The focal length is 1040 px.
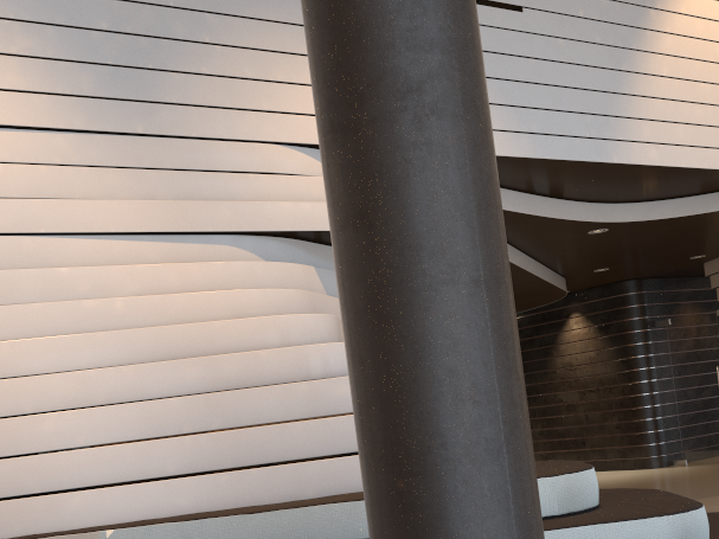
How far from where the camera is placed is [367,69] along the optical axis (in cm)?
217

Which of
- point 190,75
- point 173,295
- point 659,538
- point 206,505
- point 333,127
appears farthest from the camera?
point 190,75

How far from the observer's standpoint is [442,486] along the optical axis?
2.04 meters

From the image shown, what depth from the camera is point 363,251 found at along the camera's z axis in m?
2.15

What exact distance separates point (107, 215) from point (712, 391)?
10.6 meters

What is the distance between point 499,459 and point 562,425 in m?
14.1

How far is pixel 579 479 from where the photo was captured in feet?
13.6

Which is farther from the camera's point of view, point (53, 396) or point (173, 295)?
point (173, 295)

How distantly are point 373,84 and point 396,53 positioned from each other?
7 centimetres

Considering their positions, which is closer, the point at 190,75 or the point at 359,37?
the point at 359,37

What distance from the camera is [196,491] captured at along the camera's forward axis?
449 centimetres

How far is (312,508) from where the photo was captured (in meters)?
4.18

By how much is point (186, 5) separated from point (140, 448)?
8.71 ft

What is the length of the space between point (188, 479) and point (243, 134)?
7.61ft

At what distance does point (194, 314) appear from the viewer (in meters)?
5.34

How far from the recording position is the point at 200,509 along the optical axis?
14.7ft

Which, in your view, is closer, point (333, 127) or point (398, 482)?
point (398, 482)

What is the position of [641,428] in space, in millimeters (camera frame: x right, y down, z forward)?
(3998, 2235, 14546)

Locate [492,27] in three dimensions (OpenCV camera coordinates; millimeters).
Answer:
(911, -1634, 7416)

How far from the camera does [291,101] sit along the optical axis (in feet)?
20.8

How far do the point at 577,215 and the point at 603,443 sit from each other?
6.82 m

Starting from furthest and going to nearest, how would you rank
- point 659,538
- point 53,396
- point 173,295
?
point 173,295
point 53,396
point 659,538

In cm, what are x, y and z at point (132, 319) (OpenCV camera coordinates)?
(-112, 25, 521)
